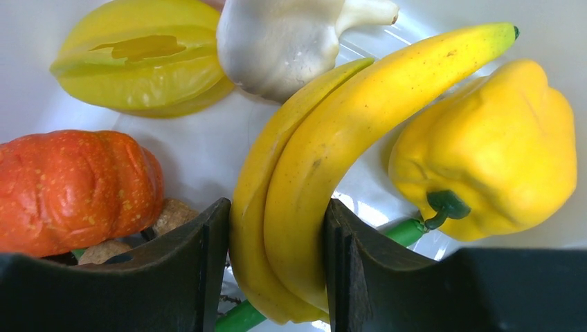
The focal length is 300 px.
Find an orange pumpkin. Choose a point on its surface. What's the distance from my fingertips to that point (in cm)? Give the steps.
Where the fingertips would meet: pixel (277, 203), depth ≈ 14.9 cm
Orange pumpkin: pixel (82, 176), depth ≈ 11.7 cm
Forward = object depth − fingertip depth = 11.7 − 14.9 = -3.2 cm
Right of the fingertips ≈ -7.5 cm
Down from the fingertips ≈ -1.4 cm
Straight-line distance = √(forward² + right² + down²) = √((-3.2)² + (-7.5)² + (-1.4)²) = 8.3 cm
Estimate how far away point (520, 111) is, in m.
0.13
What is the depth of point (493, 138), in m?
0.12
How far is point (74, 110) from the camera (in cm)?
18.0
